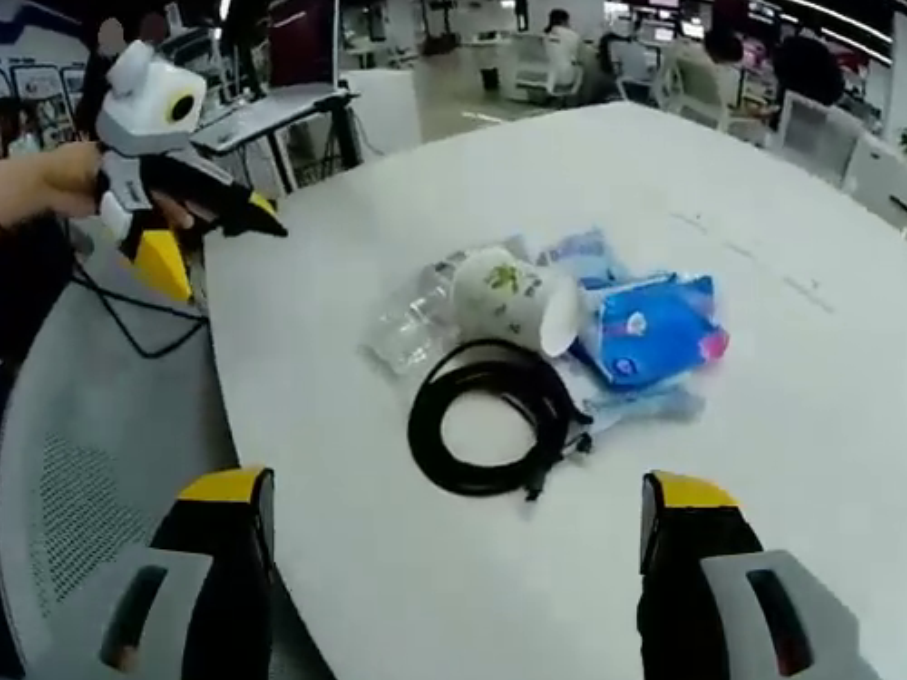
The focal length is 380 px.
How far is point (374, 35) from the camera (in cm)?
452.3
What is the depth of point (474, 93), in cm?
443.0
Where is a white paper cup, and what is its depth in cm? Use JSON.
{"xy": [510, 300], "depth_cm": 25.3}
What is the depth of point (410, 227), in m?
0.480
